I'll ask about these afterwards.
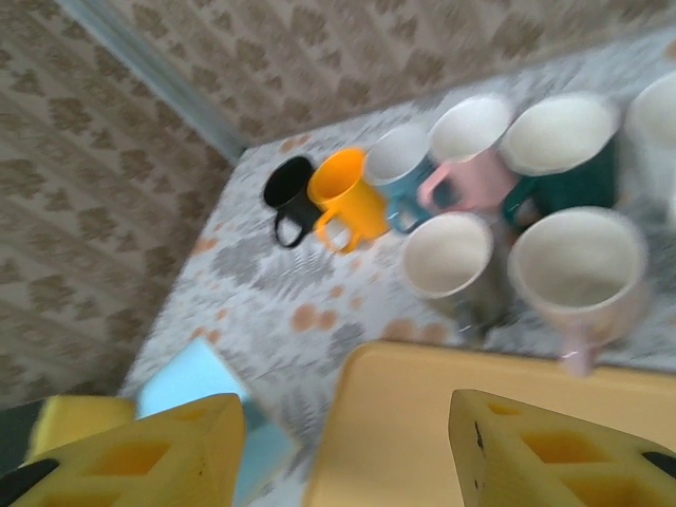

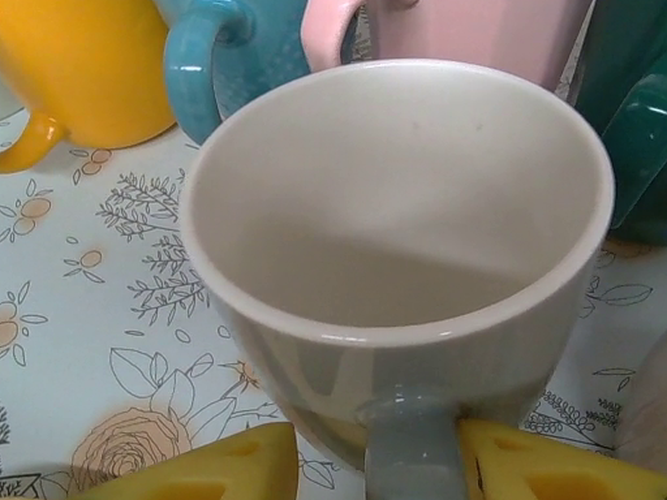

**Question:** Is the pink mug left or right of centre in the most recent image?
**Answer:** Right

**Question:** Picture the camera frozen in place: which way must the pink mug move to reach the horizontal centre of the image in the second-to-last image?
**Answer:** Left

